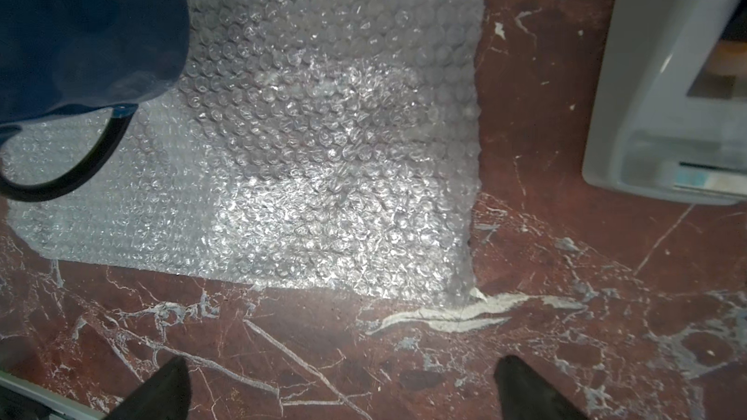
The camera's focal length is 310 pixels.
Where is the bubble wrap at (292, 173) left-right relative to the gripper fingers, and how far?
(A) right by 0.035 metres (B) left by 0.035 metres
B
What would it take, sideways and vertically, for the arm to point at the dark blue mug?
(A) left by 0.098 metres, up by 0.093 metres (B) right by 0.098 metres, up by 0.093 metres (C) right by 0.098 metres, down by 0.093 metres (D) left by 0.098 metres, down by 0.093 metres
A
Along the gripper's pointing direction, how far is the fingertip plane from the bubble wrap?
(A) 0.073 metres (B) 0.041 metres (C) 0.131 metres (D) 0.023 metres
C
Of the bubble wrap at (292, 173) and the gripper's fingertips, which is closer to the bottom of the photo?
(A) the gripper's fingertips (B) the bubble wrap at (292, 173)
A
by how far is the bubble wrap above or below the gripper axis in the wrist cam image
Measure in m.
Up by 0.005 metres
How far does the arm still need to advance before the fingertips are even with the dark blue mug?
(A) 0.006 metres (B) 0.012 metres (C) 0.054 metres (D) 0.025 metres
C
